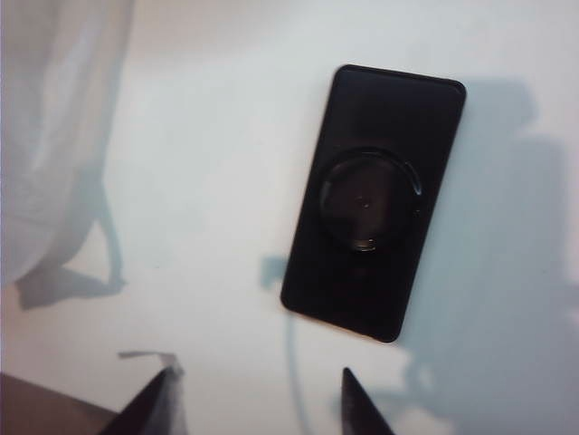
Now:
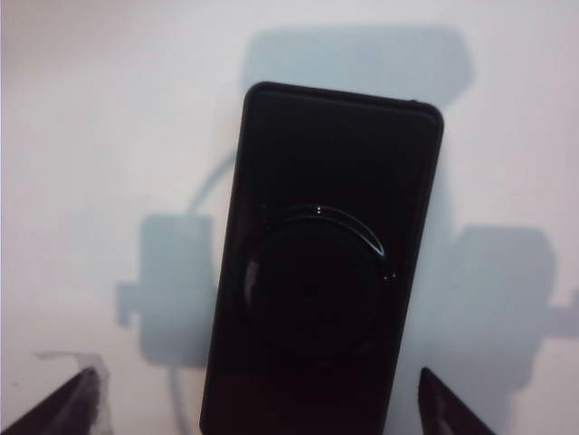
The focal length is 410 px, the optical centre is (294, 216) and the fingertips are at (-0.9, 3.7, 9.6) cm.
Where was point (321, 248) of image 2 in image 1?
[373, 174]
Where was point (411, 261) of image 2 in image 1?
[436, 188]
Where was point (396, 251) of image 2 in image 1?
[426, 180]
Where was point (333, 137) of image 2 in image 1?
[388, 101]
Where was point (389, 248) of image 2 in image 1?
[421, 178]
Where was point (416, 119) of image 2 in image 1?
[446, 90]
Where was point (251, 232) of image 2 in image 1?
[328, 162]
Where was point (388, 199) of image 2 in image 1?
[423, 144]
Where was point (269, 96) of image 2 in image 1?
[348, 73]
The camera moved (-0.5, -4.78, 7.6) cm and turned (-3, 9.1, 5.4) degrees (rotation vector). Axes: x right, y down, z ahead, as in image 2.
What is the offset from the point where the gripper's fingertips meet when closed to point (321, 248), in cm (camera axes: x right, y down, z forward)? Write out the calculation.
Match in image 1: (373, 174)
Lens distortion: small
Without the rotation = (373, 174) rotated by (3, -9.1, -5.4) degrees = (302, 149)
Parallax in y = 149 - 248 = -99 px
Pixels from centre = 149 - 216 = -67 px
Depth = (focal length * move down - pixels from centre * move ahead) / parallax = (410 * (-4.78) - (-67) * 7.6) / (-99) = (-1959.8 - (-509.2)) / (-99) = -1450.6 / (-99) = 14.7 cm
Right of the camera = (x - centre x) * depth / focal length = (321 - 294) * 14.7 / 410 = 1.0 cm
Down from the camera = (y - centre y) * depth / focal length = (248 - 216) * 14.7 / 410 = 1.1 cm
From the fingertips = (right, down, depth) - fingertips = (1.0, 1.1, 14.7) - (-0.9, 3.7, 9.6) = (1.9, -2.6, 5.1) cm
If I closed now, would that point be between the fingertips? no
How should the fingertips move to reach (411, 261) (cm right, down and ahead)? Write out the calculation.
Match in image 1: (436, 188)
Lens distortion: small
Without the rotation = (436, 188) rotated by (3, -9.1, -5.4) degrees = (363, 158)
Parallax in y = 158 - 261 = -103 px
Pixels from centre = 158 - 216 = -58 px
Depth = (focal length * move down - pixels from centre * move ahead) / parallax = (410 * (-4.78) - (-58) * 7.6) / (-103) = (-1959.8 - (-440.8)) / (-103) = -1519 / (-103) = 14.7 cm
Right of the camera = (x - centre x) * depth / focal length = (411 - 294) * 14.7 / 410 = 4.2 cm
Down from the camera = (y - centre y) * depth / focal length = (261 - 216) * 14.7 / 410 = 1.6 cm
From the fingertips = (right, down, depth) - fingertips = (4.2, 1.6, 14.7) - (-0.9, 3.7, 9.6) = (5.1, -2.1, 5.1) cm
If I closed now, would that point be between the fingertips? no
